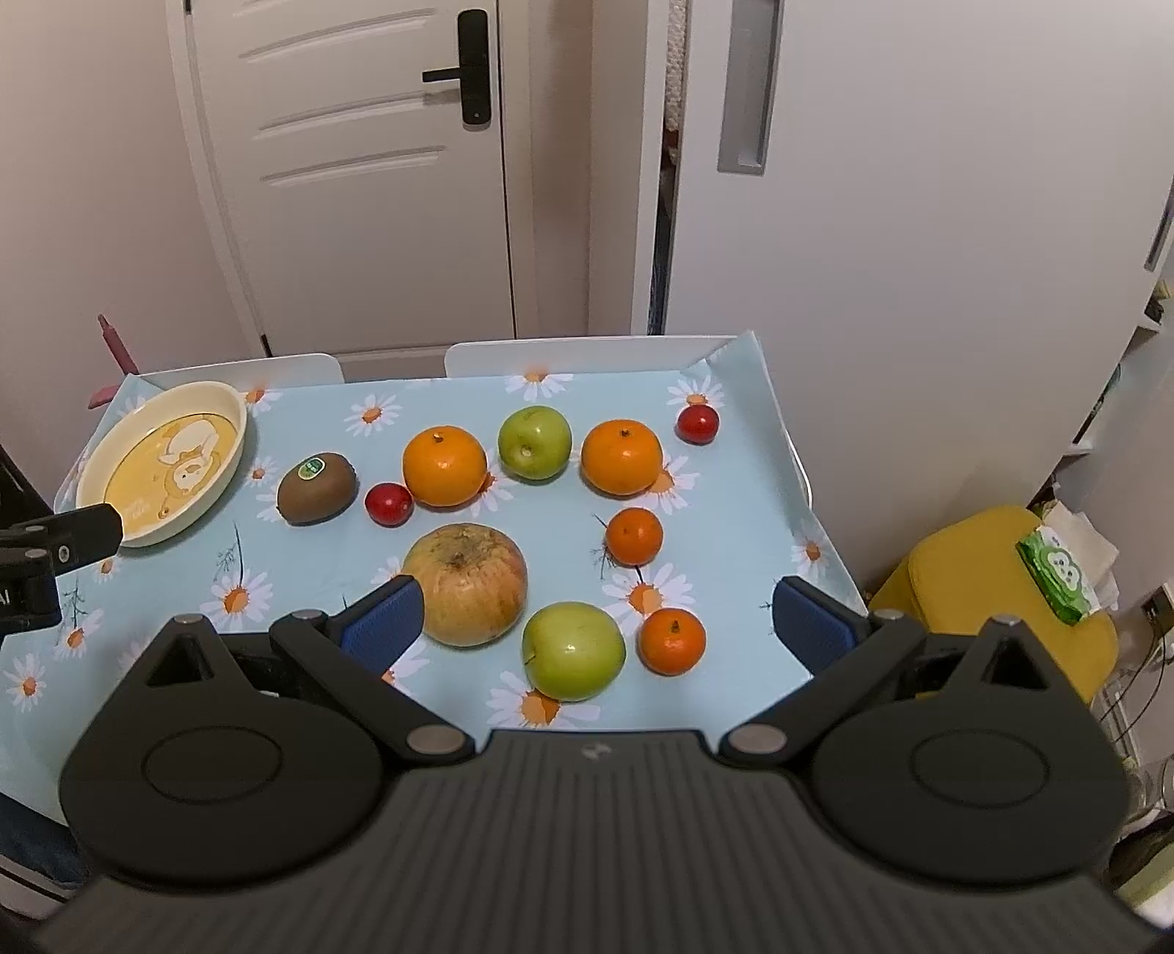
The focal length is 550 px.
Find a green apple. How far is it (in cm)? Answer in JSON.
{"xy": [572, 647], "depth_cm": 26.8}
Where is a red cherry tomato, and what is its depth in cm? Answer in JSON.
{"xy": [389, 505], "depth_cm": 36.6}
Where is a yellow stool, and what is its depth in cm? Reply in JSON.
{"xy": [963, 574], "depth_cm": 71.7}
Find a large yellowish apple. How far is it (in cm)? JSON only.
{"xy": [467, 568], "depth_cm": 28.2}
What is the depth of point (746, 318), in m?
0.56
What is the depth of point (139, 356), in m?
0.91
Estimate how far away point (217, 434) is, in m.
0.43
